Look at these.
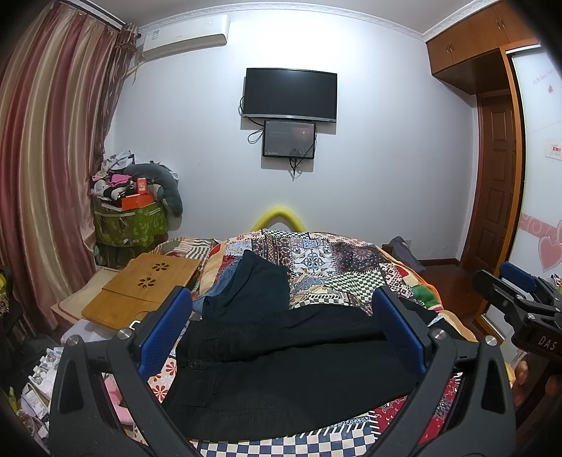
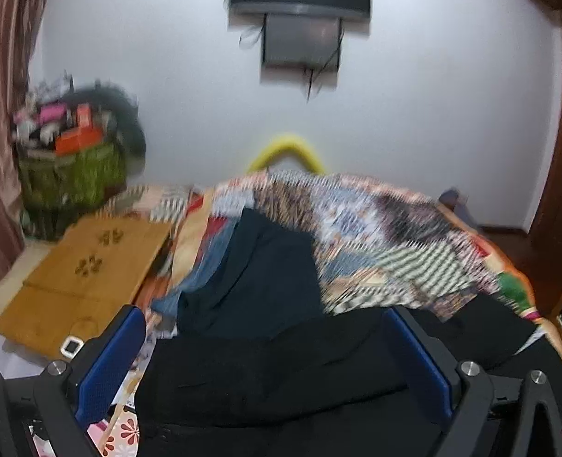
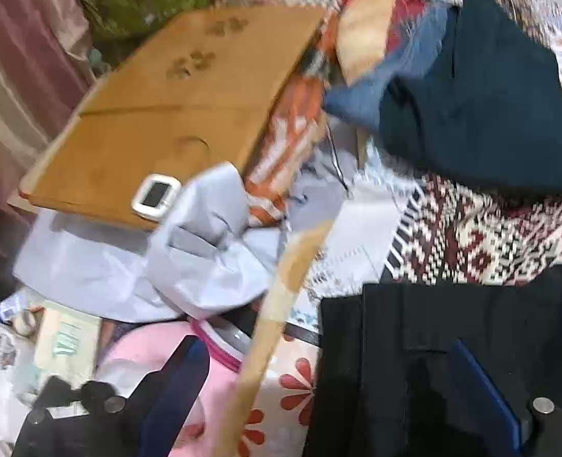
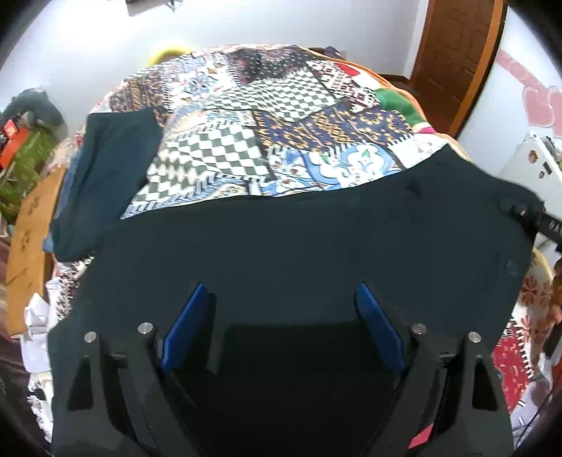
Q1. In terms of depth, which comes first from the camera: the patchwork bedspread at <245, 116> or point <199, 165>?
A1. point <199, 165>

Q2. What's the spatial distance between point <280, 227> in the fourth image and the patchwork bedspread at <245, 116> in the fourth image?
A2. 230 mm

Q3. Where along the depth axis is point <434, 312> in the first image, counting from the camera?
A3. 479 mm

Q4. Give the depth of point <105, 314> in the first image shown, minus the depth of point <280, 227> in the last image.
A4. 328 mm

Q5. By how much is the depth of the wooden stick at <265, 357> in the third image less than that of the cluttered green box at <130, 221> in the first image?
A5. 1137 mm

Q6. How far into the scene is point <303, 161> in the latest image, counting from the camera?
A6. 261 mm

